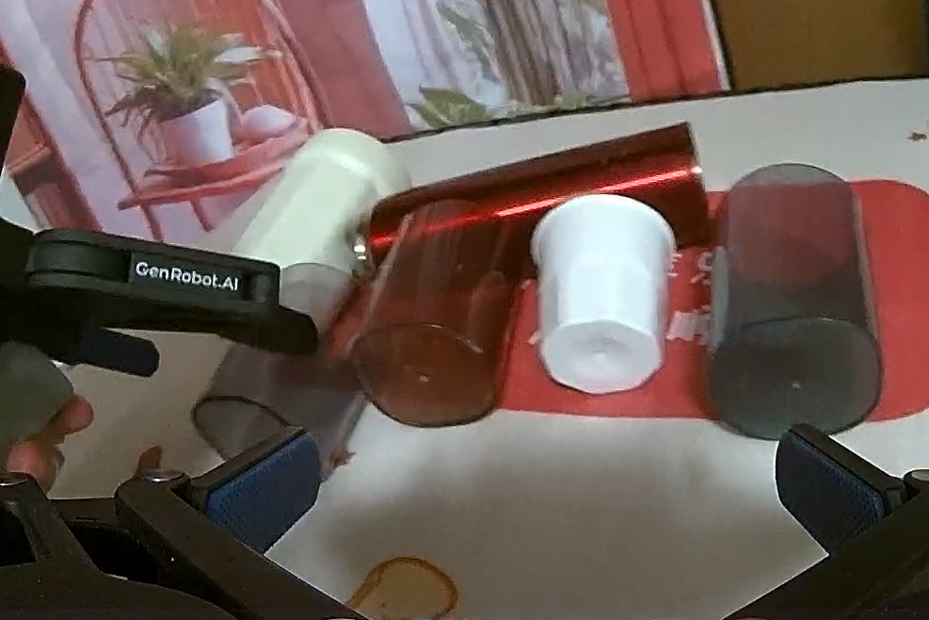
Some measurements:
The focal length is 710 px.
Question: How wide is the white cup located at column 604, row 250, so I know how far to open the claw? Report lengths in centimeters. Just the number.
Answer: 5.3

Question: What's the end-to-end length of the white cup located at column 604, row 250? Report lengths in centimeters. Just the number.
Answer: 8.6

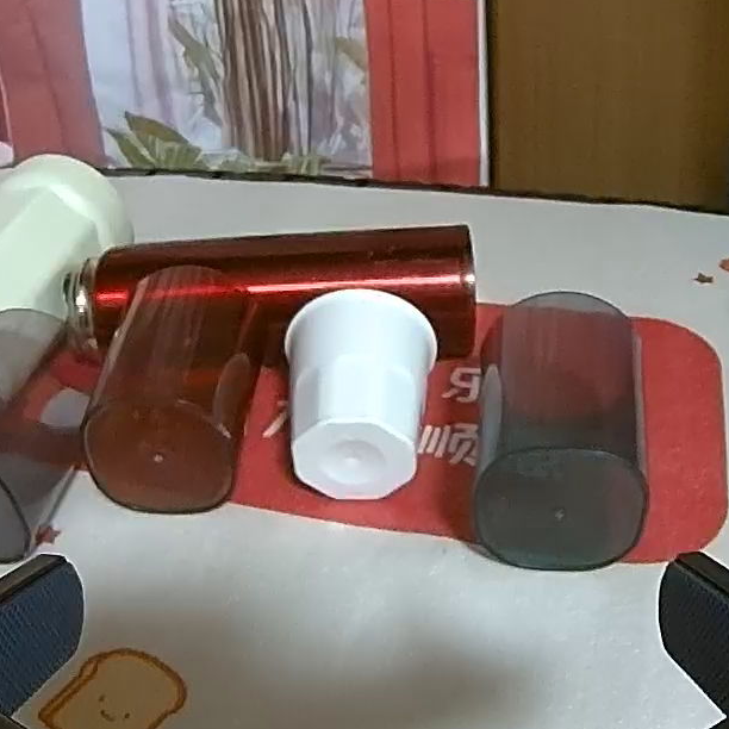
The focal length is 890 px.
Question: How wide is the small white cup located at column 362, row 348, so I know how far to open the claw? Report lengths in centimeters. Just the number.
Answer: 5.3

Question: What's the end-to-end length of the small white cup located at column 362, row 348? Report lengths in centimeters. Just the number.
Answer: 8.6

